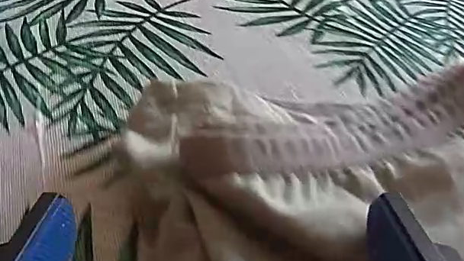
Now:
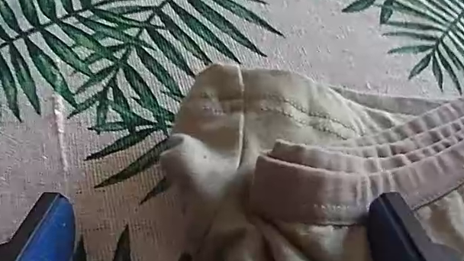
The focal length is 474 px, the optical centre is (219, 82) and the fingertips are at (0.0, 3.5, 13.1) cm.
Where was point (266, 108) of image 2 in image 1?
[193, 109]
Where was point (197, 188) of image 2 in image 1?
[138, 170]
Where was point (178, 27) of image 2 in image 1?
[135, 56]
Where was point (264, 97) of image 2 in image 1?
[192, 101]
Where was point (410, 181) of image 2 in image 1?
[327, 162]
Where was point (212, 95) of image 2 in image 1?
[153, 102]
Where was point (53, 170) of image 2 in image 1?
[34, 166]
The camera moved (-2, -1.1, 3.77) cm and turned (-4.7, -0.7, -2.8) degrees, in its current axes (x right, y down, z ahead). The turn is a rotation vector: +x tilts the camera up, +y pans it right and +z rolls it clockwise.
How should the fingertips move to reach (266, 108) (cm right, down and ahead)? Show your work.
Match in image 1: (193, 109)
Lens distortion: small
With the camera's turn undone = (193, 109) rotated by (4.7, 0.7, 2.8) degrees = (198, 69)
Shift in x = 198 - 266 = -68 px
Pixels from centre = 198 - 219 = -21 px
Depth = (focal length * move right - pixels from centre * move ahead) / shift = (474 * (-2) - (-21) * 3.77) / (-68) = (-948 - (-79.17)) / (-68) = -868.83 / (-68) = 12.8 cm
Right of the camera = (x - centre x) * depth / focal length = (266 - 219) * 12.8 / 474 = 1.3 cm
Down from the camera = (y - centre y) * depth / focal length = (108 - 82) * 12.8 / 474 = 0.7 cm
Offset = (right, down, depth) - fingertips = (1.3, 0.7, 12.8) - (0.0, 3.5, 13.1) = (1.3, -2.8, -0.3) cm
Between the fingers? no
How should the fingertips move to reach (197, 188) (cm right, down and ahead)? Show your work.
Match in image 1: (138, 170)
Lens distortion: small
With the camera's turn undone = (138, 170) rotated by (4.7, 0.7, 2.8) degrees = (142, 126)
Shift in y = 126 - 188 = -62 px
Pixels from centre = 126 - 82 = 44 px
Depth = (focal length * move down - pixels from centre * move ahead) / shift = (474 * (-1.1) - 44 * 3.77) / (-62) = (-521.4 - 165.88) / (-62) = -687.28 / (-62) = 11.1 cm
Right of the camera = (x - centre x) * depth / focal length = (197 - 219) * 11.1 / 474 = -0.5 cm
Down from the camera = (y - centre y) * depth / focal length = (188 - 82) * 11.1 / 474 = 2.5 cm
Offset = (right, down, depth) - fingertips = (-0.5, 2.5, 11.1) - (0.0, 3.5, 13.1) = (-0.5, -1.0, -2.0) cm
Between the fingers? maybe
